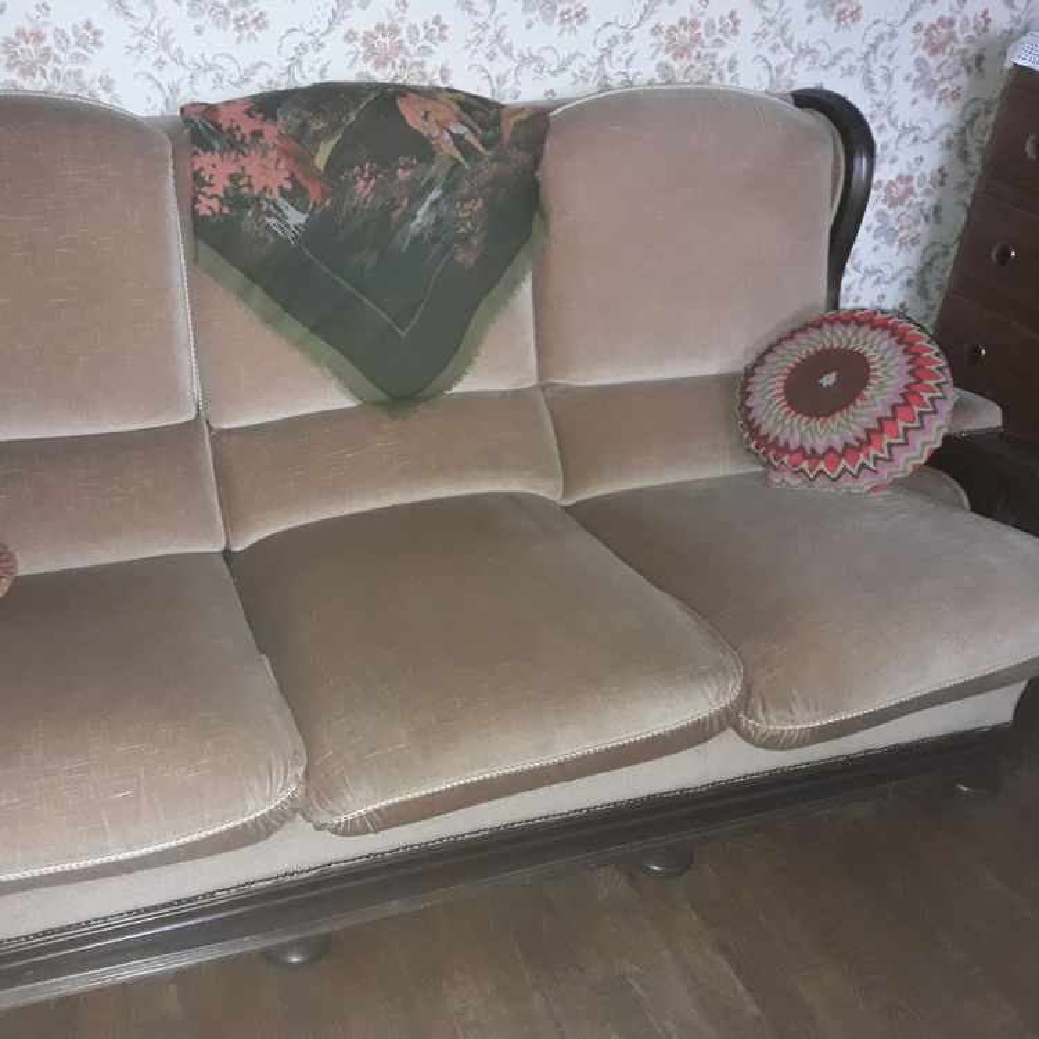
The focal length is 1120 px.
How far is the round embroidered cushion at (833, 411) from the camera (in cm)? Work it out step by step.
Opposite edges: (738, 400), (955, 400)
True size ≈ 37.3 cm
Size in the image = 955 − 738 = 217 px
Depth = focal length × true size ÷ size in the image = 1120 × 37.3 ÷ 217 = 192.5 cm
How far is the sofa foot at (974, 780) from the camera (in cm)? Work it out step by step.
Opposite edges: (953, 780), (1002, 779)
True size ≈ 7.7 cm
Size in the image = √((1002 − 953)² + (780 − 779)²) = 49 px
Depth = focal length × true size ÷ size in the image = 1120 × 7.7 ÷ 49 = 176.0 cm
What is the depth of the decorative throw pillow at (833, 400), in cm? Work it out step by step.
Opposite edges: (738, 400), (955, 400)
True size ≈ 37.3 cm
Size in the image = 955 − 738 = 217 px
Depth = focal length × true size ÷ size in the image = 1120 × 37.3 ÷ 217 = 192.5 cm
